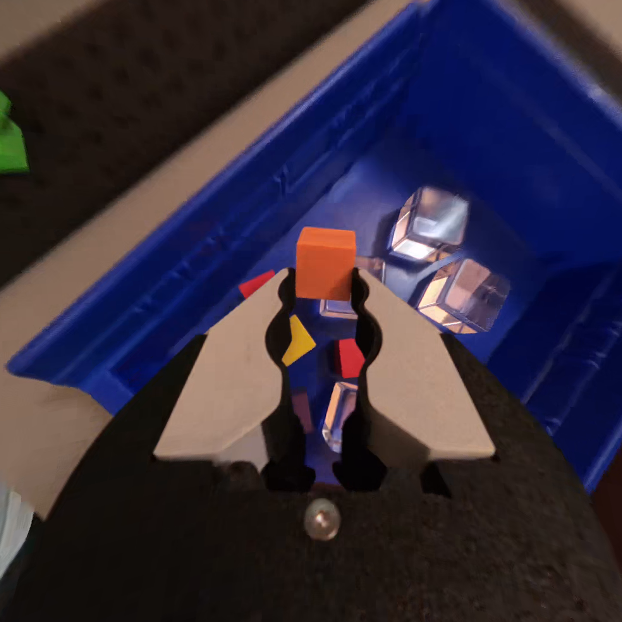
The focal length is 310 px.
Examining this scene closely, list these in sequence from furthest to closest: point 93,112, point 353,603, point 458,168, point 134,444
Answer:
point 458,168
point 93,112
point 134,444
point 353,603

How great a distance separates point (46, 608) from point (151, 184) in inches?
9.48

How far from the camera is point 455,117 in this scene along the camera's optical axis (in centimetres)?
21.2

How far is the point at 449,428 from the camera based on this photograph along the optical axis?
2.61 inches

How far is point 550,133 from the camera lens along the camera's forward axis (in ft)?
0.583

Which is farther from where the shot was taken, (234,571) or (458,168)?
(458,168)

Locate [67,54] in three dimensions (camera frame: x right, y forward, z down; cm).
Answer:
(-15.8, 21.0, -16.8)

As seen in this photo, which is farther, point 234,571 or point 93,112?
point 93,112

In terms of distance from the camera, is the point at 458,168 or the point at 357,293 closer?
the point at 357,293

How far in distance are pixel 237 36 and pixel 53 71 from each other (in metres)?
0.122

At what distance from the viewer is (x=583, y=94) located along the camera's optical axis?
155 millimetres

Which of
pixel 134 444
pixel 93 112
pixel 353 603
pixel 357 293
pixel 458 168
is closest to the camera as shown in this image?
pixel 353 603

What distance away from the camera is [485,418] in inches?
2.68

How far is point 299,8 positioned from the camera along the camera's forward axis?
0.768ft

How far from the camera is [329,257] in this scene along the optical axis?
13.2cm

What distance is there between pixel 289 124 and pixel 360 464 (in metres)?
0.208

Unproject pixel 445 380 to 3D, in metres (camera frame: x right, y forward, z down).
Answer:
(0.035, 0.077, 0.018)

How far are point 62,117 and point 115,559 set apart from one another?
0.261 m

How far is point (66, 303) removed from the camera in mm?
220

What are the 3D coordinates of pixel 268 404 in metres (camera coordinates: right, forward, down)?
(-0.009, 0.074, 0.022)

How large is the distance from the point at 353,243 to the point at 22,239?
0.209 m

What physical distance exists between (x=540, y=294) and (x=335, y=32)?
279 millimetres

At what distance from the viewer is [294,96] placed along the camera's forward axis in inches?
9.80
